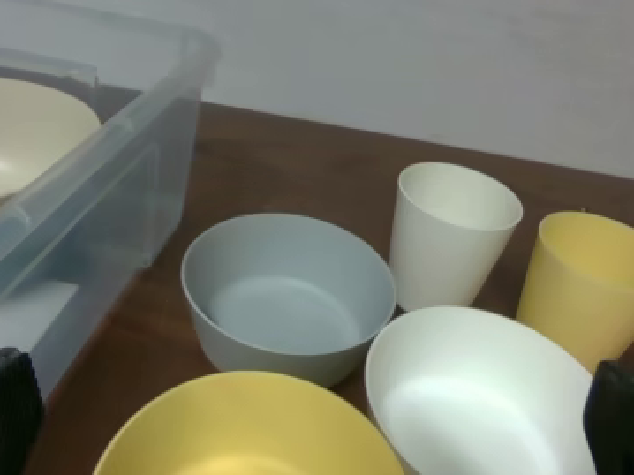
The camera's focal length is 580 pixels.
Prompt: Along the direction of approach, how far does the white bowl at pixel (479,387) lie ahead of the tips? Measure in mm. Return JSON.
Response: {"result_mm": 174}

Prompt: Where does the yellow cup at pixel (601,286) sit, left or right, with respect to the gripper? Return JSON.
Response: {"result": "right"}

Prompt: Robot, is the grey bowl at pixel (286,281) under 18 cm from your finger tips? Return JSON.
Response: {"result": false}

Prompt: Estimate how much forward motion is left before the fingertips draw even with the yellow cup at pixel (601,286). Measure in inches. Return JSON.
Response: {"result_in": 6.9}

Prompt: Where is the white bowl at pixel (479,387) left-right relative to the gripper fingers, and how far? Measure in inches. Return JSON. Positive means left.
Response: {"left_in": -3.8}

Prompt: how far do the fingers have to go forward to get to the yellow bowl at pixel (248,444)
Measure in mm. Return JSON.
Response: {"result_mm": 119}

